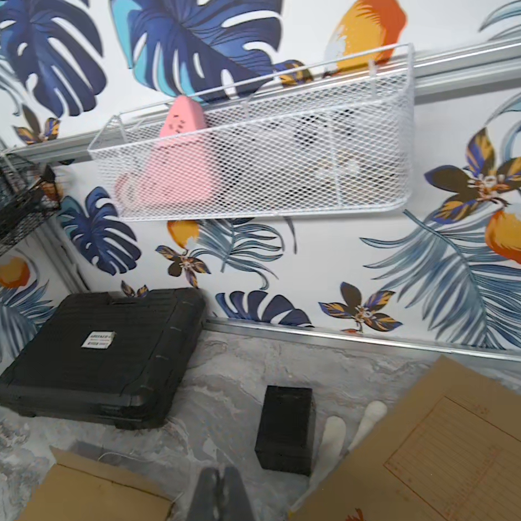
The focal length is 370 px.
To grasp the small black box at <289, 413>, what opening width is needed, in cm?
Around 7.7 cm, I'd say.

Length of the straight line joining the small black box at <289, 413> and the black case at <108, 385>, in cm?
About 30.6 cm.

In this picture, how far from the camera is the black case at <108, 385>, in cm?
Approximately 63.0 cm.

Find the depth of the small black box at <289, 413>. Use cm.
I'd estimate 53.1 cm.

